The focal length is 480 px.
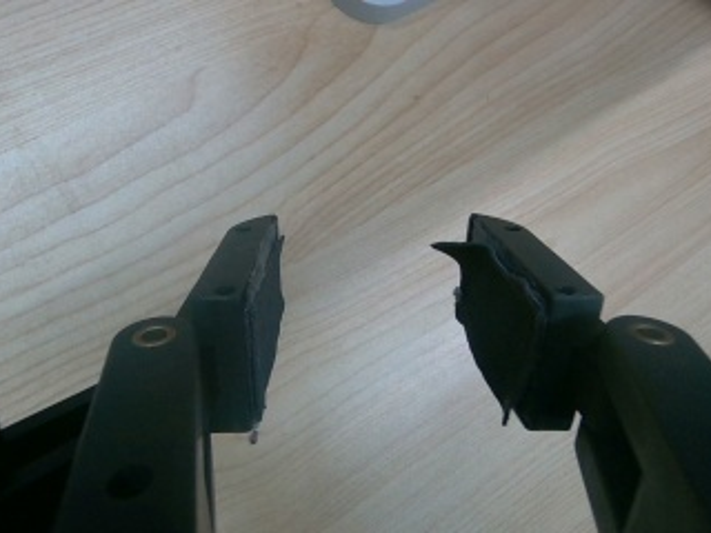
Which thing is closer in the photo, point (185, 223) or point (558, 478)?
point (185, 223)

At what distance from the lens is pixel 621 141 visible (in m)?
0.233

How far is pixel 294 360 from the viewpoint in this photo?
183 millimetres

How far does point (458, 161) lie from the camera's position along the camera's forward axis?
0.691 feet

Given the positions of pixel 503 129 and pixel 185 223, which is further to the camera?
pixel 503 129

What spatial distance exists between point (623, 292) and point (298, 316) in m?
0.148

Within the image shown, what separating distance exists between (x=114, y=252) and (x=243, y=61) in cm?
9.1

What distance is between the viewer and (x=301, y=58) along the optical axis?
20.0 cm

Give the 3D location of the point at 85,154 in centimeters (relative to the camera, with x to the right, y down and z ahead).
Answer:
(-10.0, -4.2, 17.5)

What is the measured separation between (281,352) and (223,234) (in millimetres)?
50

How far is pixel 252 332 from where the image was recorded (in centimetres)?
8.2

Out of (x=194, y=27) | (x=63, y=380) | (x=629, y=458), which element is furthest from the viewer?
(x=194, y=27)

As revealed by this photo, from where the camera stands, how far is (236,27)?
0.195m

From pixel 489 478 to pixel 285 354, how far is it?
3.80 inches

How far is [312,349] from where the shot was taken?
0.606 feet

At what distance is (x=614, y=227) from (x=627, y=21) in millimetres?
108

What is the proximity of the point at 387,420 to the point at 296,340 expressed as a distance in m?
0.047

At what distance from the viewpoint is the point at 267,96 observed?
19.4 centimetres

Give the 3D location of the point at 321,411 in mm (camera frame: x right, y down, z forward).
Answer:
(-13, 55, 182)

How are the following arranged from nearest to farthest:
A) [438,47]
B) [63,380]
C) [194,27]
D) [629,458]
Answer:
[629,458] → [63,380] → [194,27] → [438,47]

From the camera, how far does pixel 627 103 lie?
237 millimetres

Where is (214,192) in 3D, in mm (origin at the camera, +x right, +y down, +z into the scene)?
(-55, -29, 184)

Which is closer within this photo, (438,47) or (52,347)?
(52,347)
